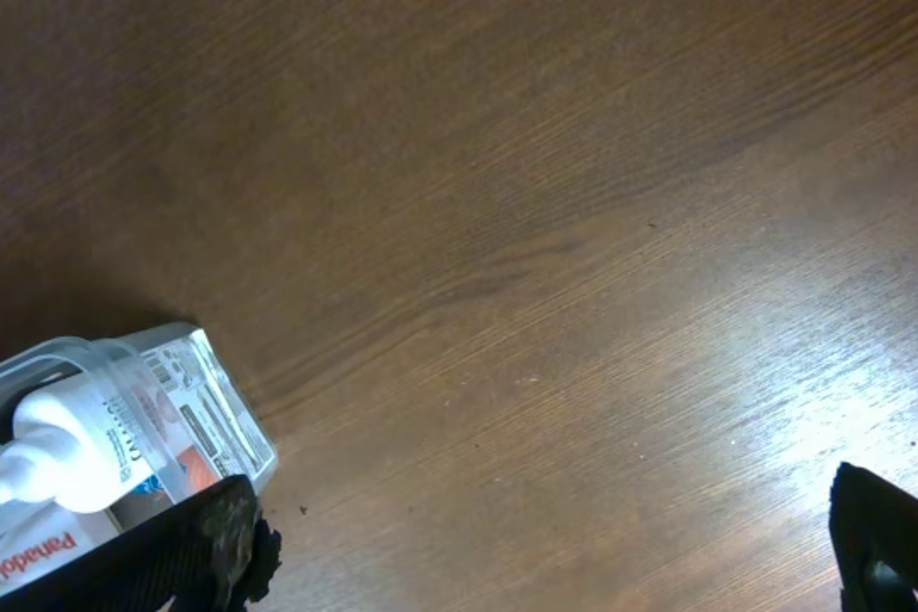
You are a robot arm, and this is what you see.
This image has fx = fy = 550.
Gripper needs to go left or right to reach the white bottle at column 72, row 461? left
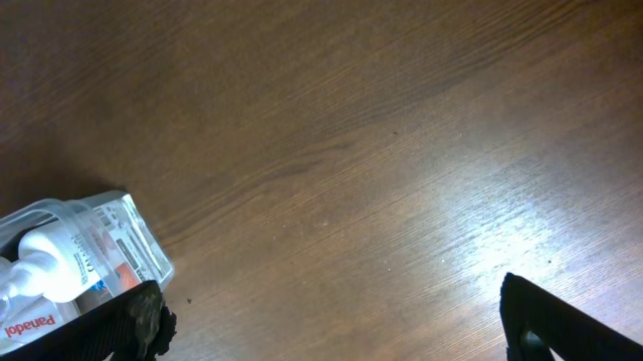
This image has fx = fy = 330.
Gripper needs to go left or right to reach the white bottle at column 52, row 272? left
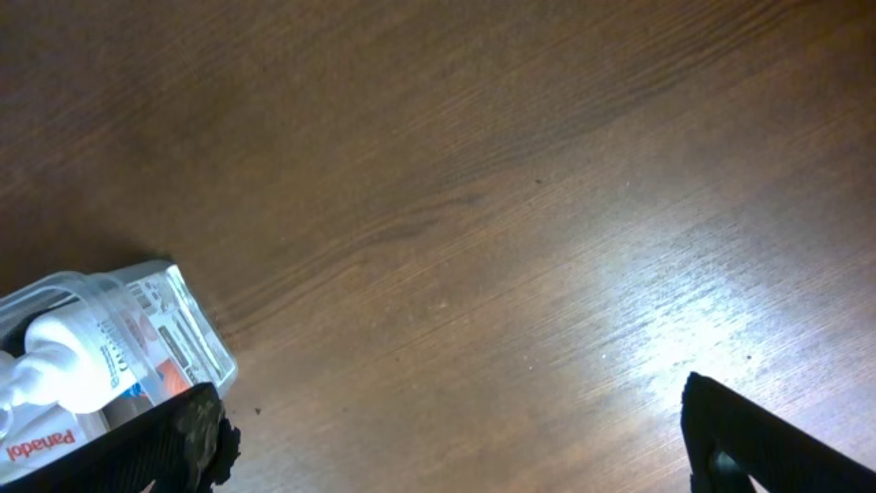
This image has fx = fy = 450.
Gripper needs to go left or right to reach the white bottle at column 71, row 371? left
